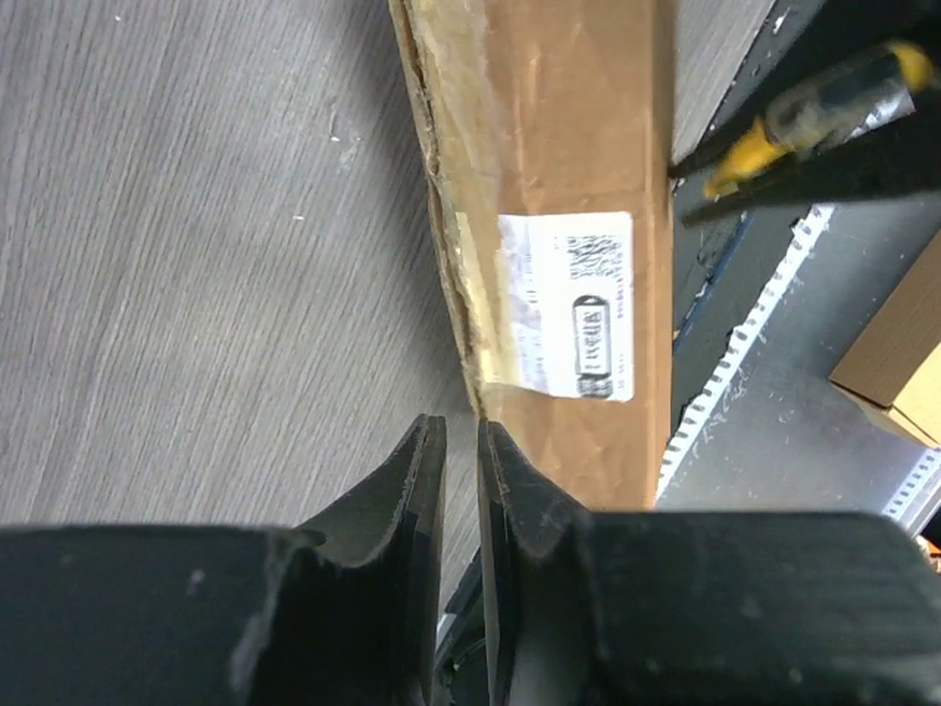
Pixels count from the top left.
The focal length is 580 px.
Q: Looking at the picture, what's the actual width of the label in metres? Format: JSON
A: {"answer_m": 0.045}
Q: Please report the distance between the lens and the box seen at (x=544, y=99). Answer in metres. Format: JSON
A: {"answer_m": 0.176}
